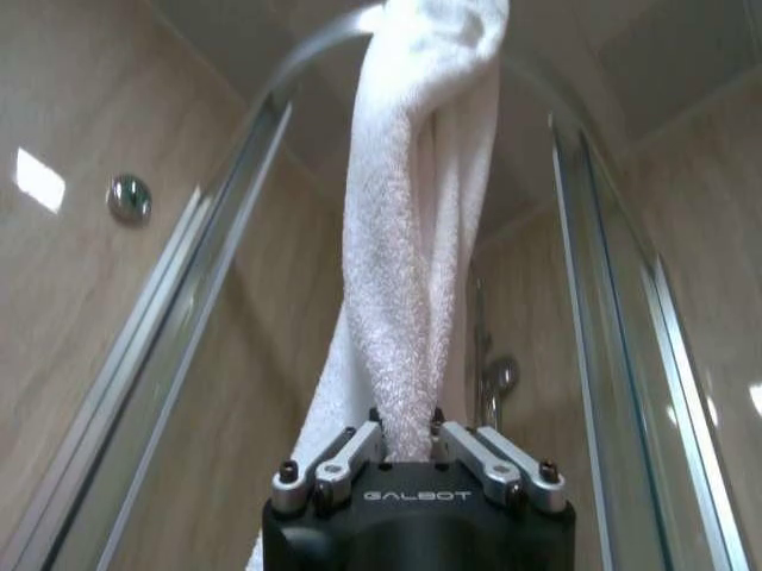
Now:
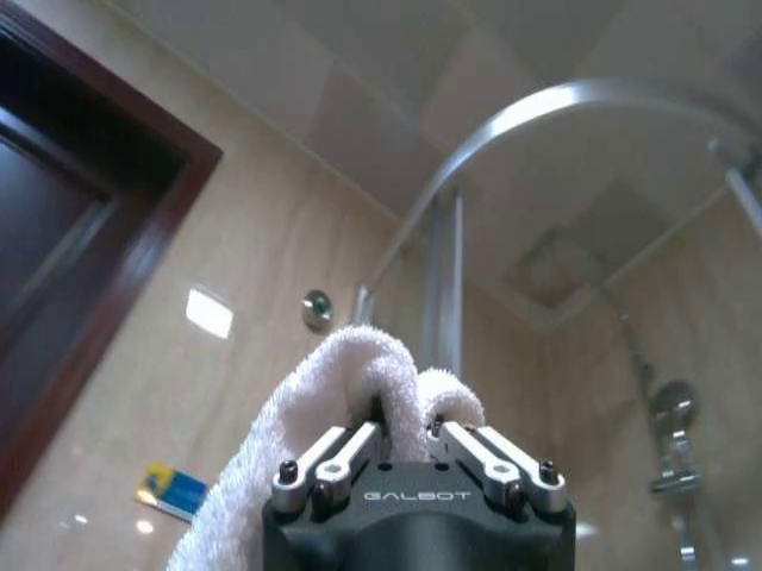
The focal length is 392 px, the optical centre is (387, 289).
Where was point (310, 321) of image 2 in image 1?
[117, 211]
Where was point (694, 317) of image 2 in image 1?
[533, 298]
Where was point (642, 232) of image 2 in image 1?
[508, 206]
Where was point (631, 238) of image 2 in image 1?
[498, 210]
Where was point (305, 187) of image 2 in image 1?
[145, 51]
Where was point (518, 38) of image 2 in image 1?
out of view
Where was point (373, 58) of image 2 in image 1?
out of view
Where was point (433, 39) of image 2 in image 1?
out of view
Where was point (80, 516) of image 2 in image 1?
out of view
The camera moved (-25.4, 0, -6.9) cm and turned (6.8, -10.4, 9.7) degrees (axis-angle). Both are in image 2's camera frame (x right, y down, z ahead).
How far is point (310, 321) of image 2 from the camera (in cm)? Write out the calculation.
Match in image 1: (117, 211)
Lens distortion: small, but non-square pixels can throw off triangulation
Depth by eye ~ 110.1 cm
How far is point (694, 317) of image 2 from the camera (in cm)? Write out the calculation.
Match in image 1: (533, 298)
Lens distortion: small
With the camera's turn undone = (533, 298) rotated by (-6.8, 10.4, -9.7) degrees = (625, 314)
Disparity in x = 625 - 694 = -69 px
Pixels from centre = 625 - 387 = 238 px
Depth = (focal length * move right - pixels from centre * move ahead) / disparity = (392 * (-25.4) - 238 * (-6.9)) / (-69) = (-9956.8 - (-1642.2)) / (-69) = -8314.6 / (-69) = 120.5 cm
